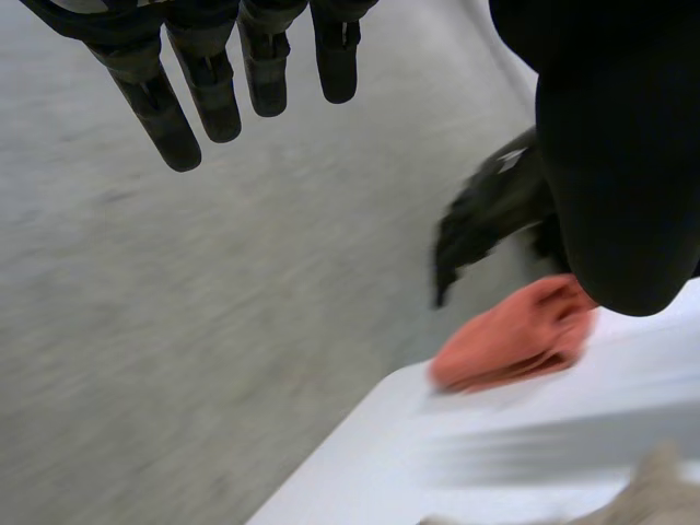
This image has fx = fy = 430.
Which would the camera see as farther away: point (x=410, y=152) or point (x=98, y=483)? Answer in a sentence.
Between point (x=410, y=152) and point (x=98, y=483), the greater distance from the camera belongs to point (x=410, y=152).
Which would the camera see as farther away: point (x=358, y=340) or point (x=72, y=233)? Answer in a sentence.
Between point (x=358, y=340) and point (x=72, y=233), the greater distance from the camera belongs to point (x=358, y=340).
Which would the camera see as farther away: point (x=366, y=191) or point (x=237, y=497)? Answer in a sentence.
Between point (x=366, y=191) and point (x=237, y=497), the greater distance from the camera belongs to point (x=366, y=191).
How much distance separates the camera from point (x=53, y=117)? Answer in a sentence.
Seen from the camera, point (x=53, y=117) lies at a depth of 71.0 cm.
Give the 3D distance separating point (x=53, y=117) and point (x=366, y=191). Answer in a sentence.
The estimated distance from point (x=366, y=191) to point (x=53, y=117) is 68.9 cm.
